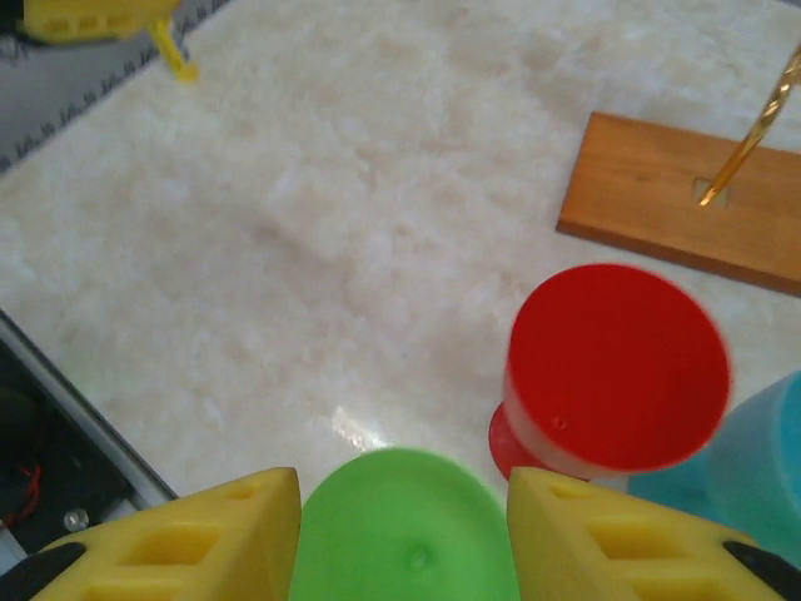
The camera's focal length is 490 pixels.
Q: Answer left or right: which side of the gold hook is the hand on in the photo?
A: left
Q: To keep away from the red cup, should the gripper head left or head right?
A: left
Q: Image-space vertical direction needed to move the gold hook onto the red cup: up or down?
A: down
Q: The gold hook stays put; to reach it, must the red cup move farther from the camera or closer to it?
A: farther
